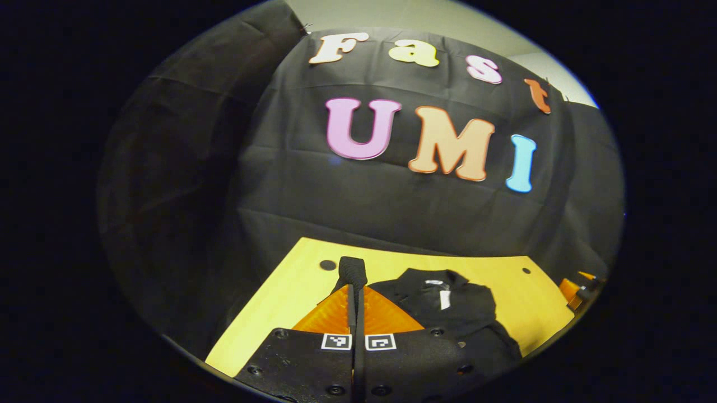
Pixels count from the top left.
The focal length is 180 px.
Input: depth of pixel (413, 221)
In meters, please. Digits only.
Output: 0.686
Input: From the camera, how far is the tabletop at (280, 313) (meters)? Digits only.
Output: 0.267
Input: Estimate the true distance between the garment at (448, 313) and pixel (333, 84). In meters, please. Digits only.
Output: 0.969
Input: Is the distance from the camera to pixel (260, 93) smaller than the distance from the camera to the garment at (448, 313)? Return a boolean.
Output: False
Input: what is distance of pixel (228, 275) to the camera
In meters, please. Digits only.
Output: 0.619
Input: What depth does the camera see pixel (225, 185) at (meters)? Digits only.
Output: 0.615
Input: What is the distance between the camera and pixel (333, 84) (meters)? Digits only.
Output: 0.597
